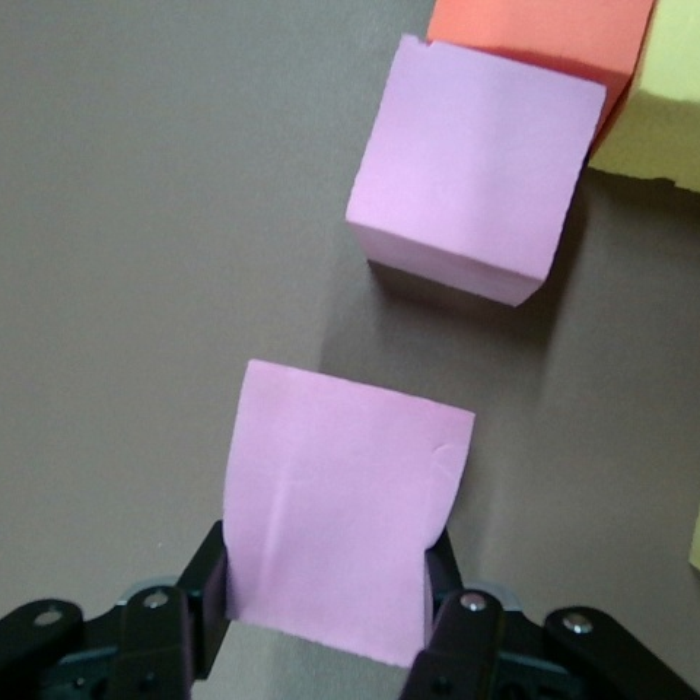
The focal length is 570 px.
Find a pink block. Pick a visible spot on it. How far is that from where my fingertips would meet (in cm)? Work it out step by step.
Where the fingertips would meet: at (329, 569), depth ~ 16.4 cm
Pink block: at (346, 470), depth ~ 14.2 cm
Forward = object depth - fingertip depth = 14.2 - 16.4 = -2.2 cm
Right of the fingertips ~ 0.6 cm
Down from the fingertips ~ -3.4 cm
Total distance = sqrt(forward**2 + right**2 + down**2) = sqrt((-2.2)**2 + 0.6**2 + (-3.4)**2) = 4.1 cm
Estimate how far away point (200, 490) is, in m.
0.233
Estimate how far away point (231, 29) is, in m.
0.238
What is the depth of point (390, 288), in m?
0.225
